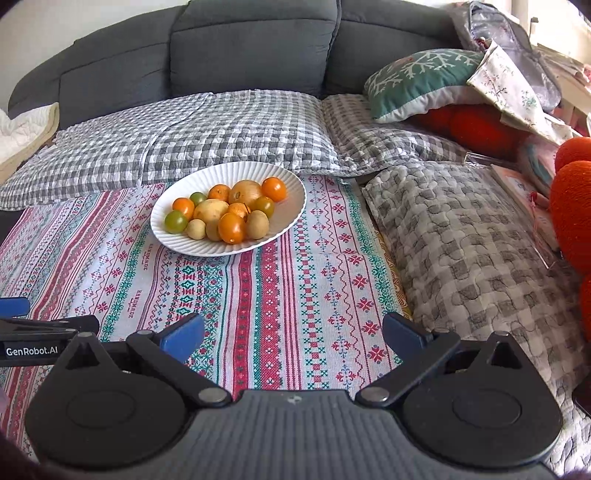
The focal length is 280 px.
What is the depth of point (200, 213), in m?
0.34
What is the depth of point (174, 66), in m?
0.76
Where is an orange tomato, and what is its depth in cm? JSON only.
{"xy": [273, 189], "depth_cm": 35.4}
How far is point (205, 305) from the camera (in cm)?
28.7
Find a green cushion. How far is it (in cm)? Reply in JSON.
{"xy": [425, 80], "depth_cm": 39.5}
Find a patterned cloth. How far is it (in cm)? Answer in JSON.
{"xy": [475, 277], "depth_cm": 22.8}
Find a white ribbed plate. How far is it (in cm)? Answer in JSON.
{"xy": [288, 211], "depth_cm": 34.6}
